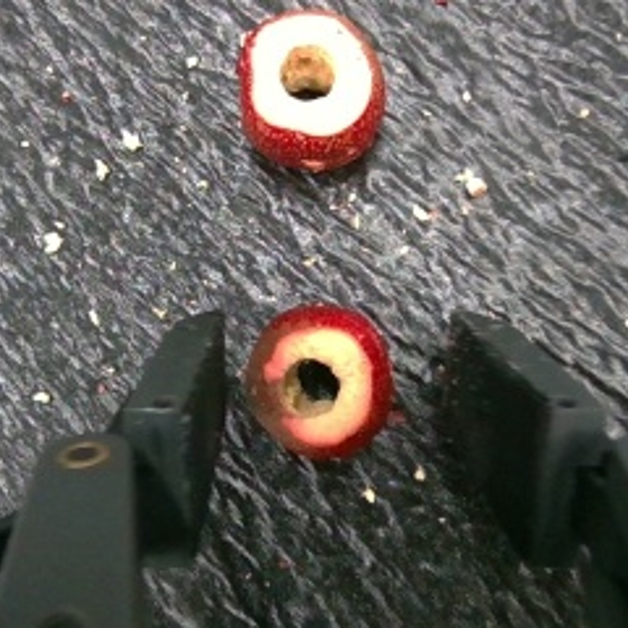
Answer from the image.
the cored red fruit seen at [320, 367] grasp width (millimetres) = 27
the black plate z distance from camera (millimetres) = 112
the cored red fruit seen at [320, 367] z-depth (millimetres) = 108
